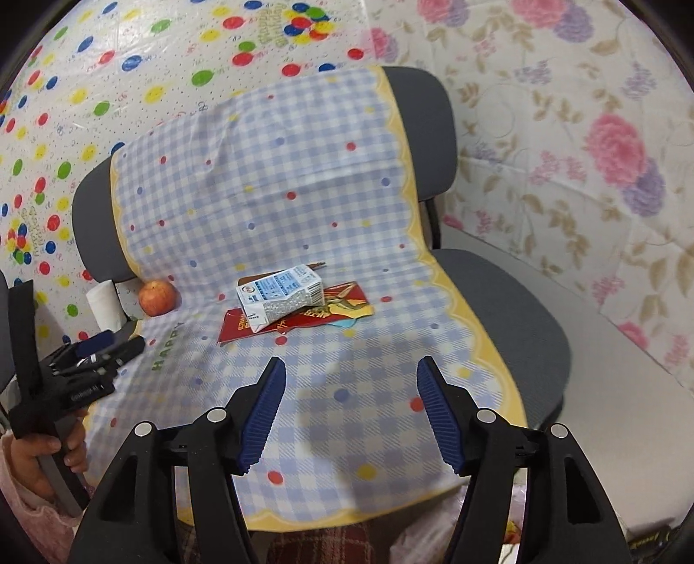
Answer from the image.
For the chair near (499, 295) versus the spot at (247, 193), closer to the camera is the chair near (499, 295).
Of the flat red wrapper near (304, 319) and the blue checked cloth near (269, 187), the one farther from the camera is the blue checked cloth.
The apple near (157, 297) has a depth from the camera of 41 centimeters.
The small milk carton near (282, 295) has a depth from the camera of 33 centimeters.
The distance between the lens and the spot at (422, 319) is 31 centimeters.
